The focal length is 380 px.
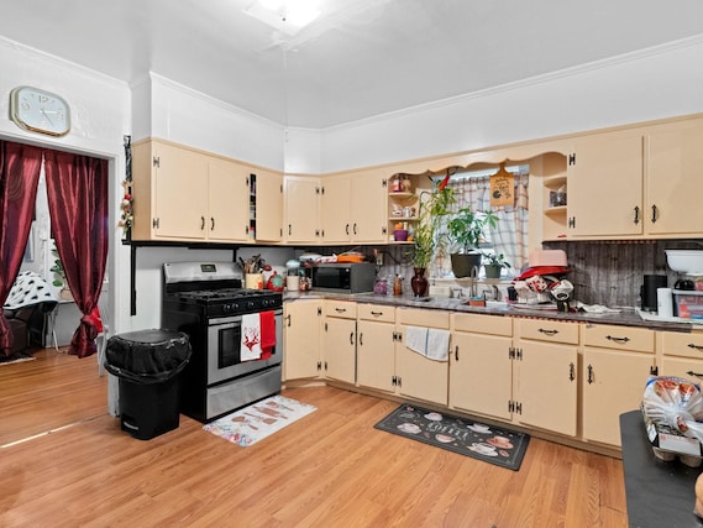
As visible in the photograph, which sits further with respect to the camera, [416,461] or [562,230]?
[562,230]

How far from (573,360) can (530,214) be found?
1300mm

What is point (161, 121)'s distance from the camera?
3182 millimetres

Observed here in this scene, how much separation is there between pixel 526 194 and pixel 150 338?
3327mm

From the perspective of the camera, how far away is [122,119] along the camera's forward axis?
3.28 m

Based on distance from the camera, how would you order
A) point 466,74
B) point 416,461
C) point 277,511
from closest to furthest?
point 277,511
point 416,461
point 466,74

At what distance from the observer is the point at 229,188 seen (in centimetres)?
368

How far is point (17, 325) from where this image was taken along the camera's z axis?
469 centimetres

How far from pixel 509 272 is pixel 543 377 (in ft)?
3.41

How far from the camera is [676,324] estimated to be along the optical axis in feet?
7.36

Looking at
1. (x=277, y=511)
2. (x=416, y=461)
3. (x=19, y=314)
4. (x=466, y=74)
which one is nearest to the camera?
(x=277, y=511)

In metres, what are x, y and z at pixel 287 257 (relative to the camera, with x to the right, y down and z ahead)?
(-0.79, -0.08, 4.66)

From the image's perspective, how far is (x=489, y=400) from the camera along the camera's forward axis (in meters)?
2.88

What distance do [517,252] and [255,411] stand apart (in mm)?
2688

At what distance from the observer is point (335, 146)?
4.26 m

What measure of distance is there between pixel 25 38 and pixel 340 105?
2369mm

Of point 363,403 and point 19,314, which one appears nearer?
point 363,403

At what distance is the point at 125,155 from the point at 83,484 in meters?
2.50

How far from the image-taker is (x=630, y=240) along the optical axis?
270cm

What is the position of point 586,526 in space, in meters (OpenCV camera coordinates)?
(1.19, 1.33, 1.88)

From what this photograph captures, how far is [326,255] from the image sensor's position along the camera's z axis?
14.9 ft

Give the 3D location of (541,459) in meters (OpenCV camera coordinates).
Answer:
(1.27, 1.30, 2.49)
